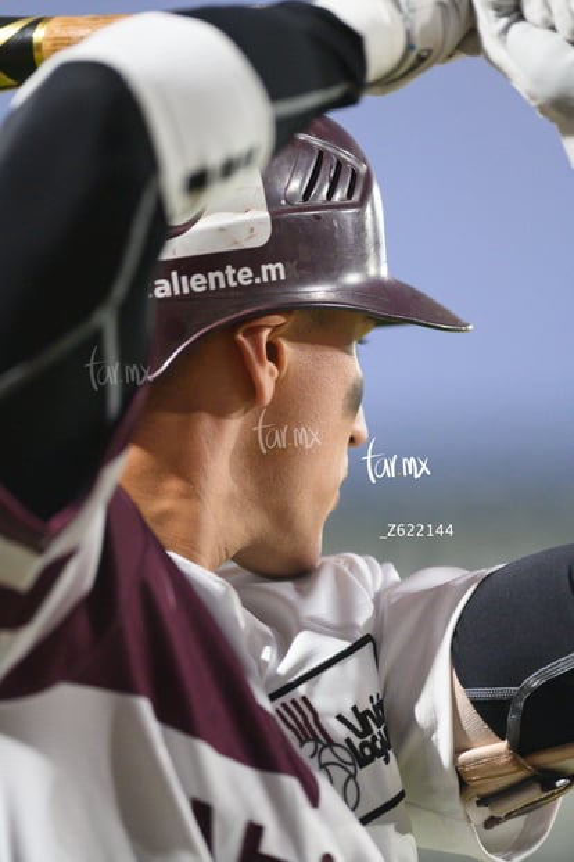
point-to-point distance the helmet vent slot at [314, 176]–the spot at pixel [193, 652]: 44 cm
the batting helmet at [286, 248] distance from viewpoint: 136 cm
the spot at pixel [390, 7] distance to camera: 97 cm
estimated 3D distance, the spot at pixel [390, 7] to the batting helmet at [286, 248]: 40 cm
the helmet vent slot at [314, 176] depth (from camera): 138 cm
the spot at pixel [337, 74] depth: 94 cm
